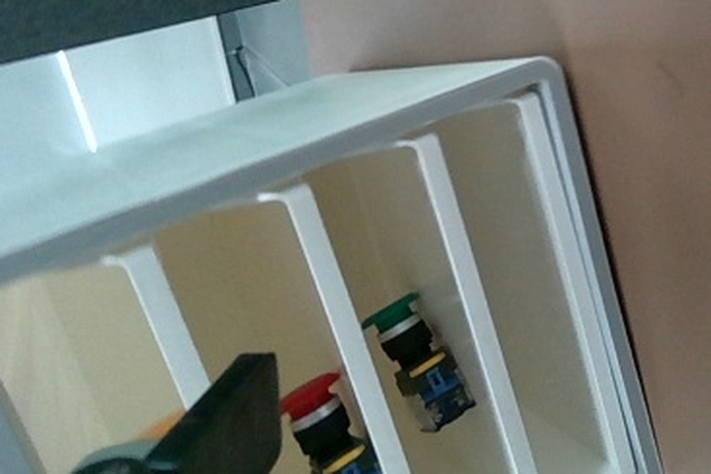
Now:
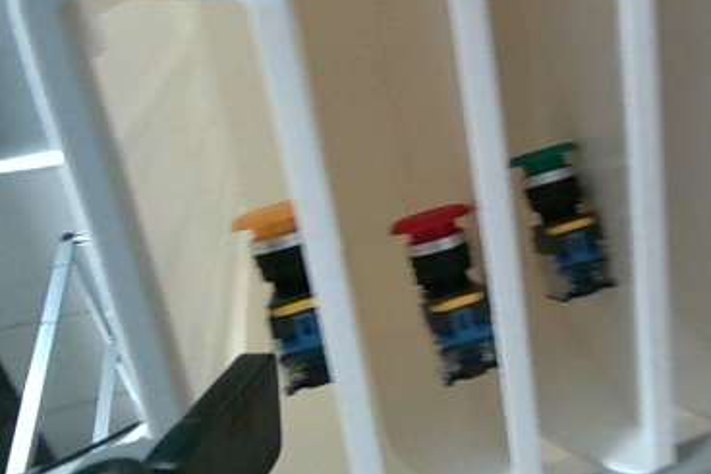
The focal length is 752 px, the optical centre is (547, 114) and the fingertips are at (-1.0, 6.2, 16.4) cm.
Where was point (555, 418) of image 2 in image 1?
out of view
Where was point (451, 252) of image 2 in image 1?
[330, 417]
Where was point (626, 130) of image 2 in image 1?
[453, 273]
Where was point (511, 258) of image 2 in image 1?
[382, 406]
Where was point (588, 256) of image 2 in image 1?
[447, 386]
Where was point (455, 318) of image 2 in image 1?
out of view
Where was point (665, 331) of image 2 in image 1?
[523, 432]
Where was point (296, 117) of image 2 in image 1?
[179, 344]
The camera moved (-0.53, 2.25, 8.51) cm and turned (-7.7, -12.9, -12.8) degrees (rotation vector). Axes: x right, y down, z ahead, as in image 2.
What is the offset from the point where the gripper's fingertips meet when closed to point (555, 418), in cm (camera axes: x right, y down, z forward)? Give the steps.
In image 1: out of view, so can't triangulate
Depth by eye ≈ 37.9 cm
Right of the camera = (x − centre x) × depth / focal length = (555 − 547) × 37.9 / 752 = 0.4 cm
Down from the camera = (y − centre y) × depth / focal length = (418 − 114) × 37.9 / 752 = 15.3 cm
Offset = (right, down, depth) − fingertips = (0.4, 15.3, 37.9) − (-1.0, 6.2, 16.4) = (1.4, 9.1, 21.5) cm
Between the fingers? no
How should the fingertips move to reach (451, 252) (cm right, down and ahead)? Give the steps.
In image 1: (330, 417)
Lens distortion: small, but there's too little parallax to triangulate reliably
Depth by eye ≈ 34.2 cm
Right of the camera = (x − centre x) × depth / focal length = (451 − 547) × 34.2 / 752 = -4.4 cm
Down from the camera = (y − centre y) × depth / focal length = (252 − 114) × 34.2 / 752 = 6.3 cm
Offset = (right, down, depth) − fingertips = (-4.4, 6.3, 34.2) − (-1.0, 6.2, 16.4) = (-3.4, 0.1, 17.8) cm
Between the fingers? no
